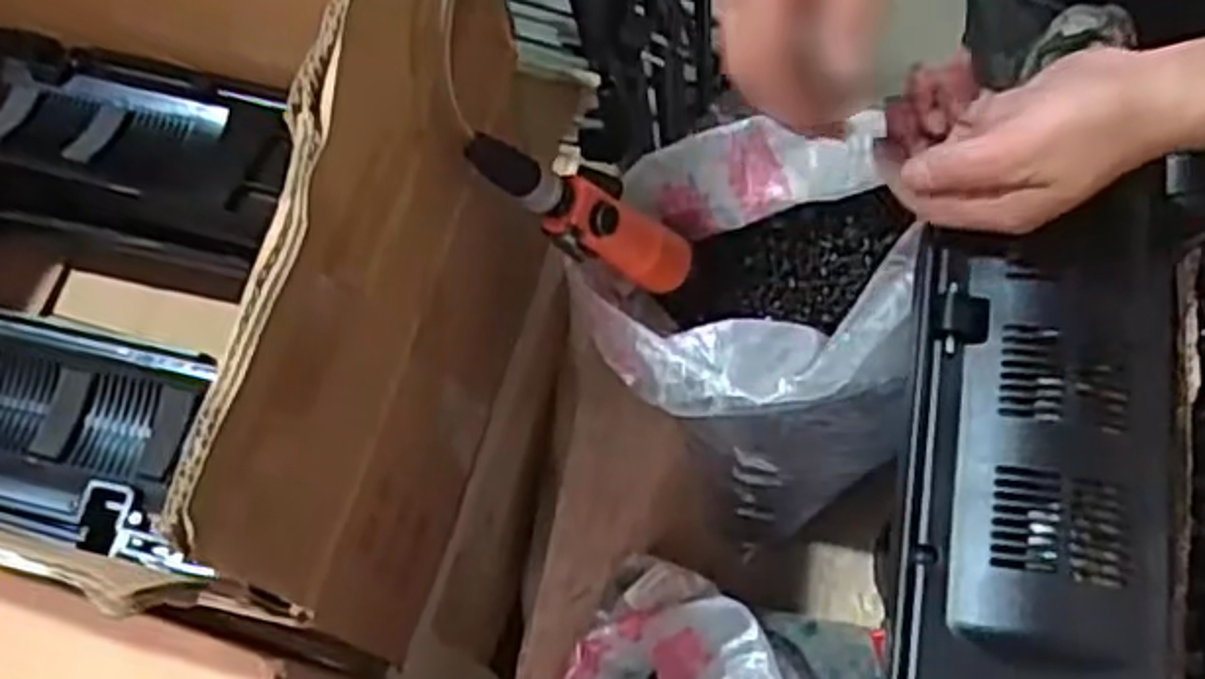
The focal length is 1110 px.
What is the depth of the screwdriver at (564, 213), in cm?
64.8
